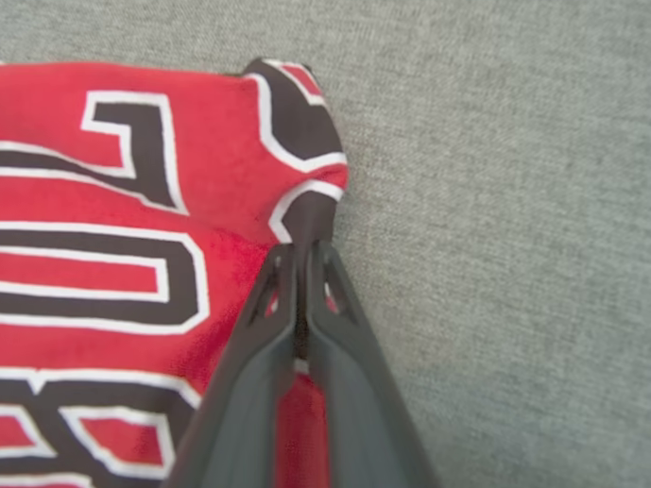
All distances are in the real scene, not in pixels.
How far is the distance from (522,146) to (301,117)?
0.174 feet

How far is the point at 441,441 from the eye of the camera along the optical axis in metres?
0.109

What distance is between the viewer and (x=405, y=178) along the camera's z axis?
0.117 m

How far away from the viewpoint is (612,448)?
0.105m

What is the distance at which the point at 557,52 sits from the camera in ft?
0.380

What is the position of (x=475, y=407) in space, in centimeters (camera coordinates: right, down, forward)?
(3.3, 3.6, 10.9)

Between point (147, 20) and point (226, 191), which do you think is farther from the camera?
point (147, 20)

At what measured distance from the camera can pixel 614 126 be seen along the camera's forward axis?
0.112 metres

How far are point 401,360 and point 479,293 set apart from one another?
0.024 meters

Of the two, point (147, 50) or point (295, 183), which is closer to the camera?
point (295, 183)

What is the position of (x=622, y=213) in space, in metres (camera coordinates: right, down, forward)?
(0.066, -0.007, 0.110)

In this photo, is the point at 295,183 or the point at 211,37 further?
the point at 211,37

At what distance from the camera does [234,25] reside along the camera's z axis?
0.423 feet

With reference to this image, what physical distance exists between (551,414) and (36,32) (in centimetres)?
18.1

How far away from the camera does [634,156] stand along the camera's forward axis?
0.363ft

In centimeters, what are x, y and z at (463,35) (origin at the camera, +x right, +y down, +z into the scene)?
(3.5, -5.3, 11.9)

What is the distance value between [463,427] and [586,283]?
0.138ft

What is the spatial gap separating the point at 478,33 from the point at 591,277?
0.065 metres

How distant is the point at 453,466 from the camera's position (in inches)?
4.26

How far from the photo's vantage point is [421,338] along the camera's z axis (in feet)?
0.368

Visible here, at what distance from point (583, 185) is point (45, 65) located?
14.6 centimetres
